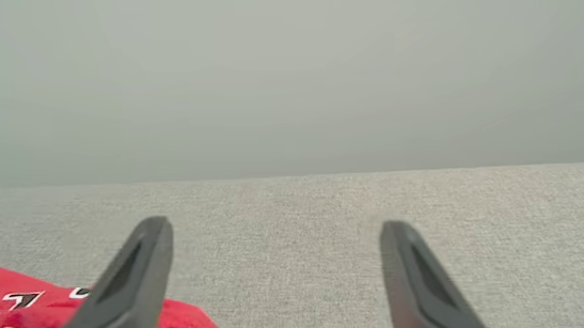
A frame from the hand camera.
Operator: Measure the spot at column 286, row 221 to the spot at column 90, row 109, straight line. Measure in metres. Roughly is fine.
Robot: Straight line: 0.41 metres.
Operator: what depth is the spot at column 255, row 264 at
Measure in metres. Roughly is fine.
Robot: Its depth is about 0.33 metres.
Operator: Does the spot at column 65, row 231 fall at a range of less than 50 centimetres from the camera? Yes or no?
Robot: yes
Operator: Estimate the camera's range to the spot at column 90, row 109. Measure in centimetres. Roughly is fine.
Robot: Close to 67 centimetres.
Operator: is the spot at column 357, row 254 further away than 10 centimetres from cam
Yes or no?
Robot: yes
